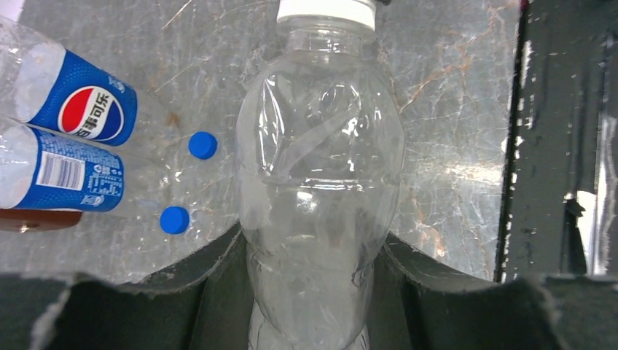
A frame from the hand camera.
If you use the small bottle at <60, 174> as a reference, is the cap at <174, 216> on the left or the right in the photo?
Right.
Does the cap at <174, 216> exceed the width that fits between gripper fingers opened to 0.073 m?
No.
